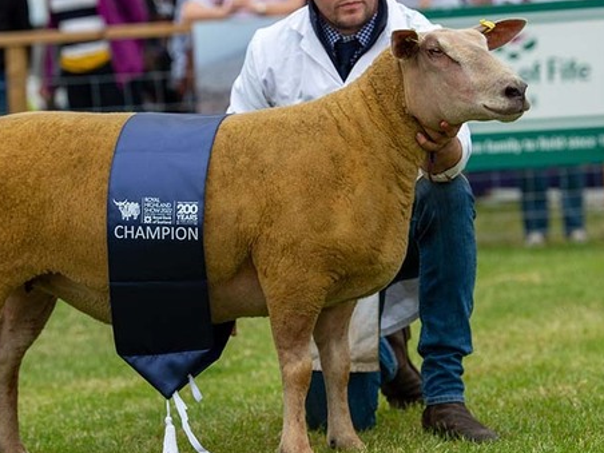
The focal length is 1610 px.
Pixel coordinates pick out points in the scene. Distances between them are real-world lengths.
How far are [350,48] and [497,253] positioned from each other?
5855mm

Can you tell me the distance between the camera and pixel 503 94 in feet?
16.0

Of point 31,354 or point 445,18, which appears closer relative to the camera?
point 31,354

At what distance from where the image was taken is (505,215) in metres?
13.3

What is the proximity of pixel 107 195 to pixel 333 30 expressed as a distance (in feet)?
3.63

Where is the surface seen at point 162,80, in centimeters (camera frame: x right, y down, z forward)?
(-103, -107, 1180)

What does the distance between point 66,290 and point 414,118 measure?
1319 mm

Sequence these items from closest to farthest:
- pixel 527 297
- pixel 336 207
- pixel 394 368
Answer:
pixel 336 207, pixel 394 368, pixel 527 297

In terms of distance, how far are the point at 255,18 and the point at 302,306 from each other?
631 centimetres

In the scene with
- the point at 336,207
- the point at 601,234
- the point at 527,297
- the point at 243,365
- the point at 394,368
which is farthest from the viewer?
the point at 601,234

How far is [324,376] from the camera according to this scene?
563 cm

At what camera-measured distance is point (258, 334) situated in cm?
865

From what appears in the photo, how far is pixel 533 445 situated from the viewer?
5.33 meters

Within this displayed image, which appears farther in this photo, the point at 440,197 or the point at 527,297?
the point at 527,297

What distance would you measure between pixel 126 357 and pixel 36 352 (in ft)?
10.8

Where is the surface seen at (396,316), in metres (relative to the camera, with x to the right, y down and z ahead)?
(0.36, 0.34, 6.10)

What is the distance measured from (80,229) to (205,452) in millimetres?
869

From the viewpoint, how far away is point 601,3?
1117cm

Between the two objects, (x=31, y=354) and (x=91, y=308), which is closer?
(x=91, y=308)

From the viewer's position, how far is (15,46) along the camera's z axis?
37.3 feet

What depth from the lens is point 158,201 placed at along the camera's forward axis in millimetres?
5159

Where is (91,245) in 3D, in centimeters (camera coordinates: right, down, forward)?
(-69, 6, 524)

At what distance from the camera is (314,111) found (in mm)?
5251
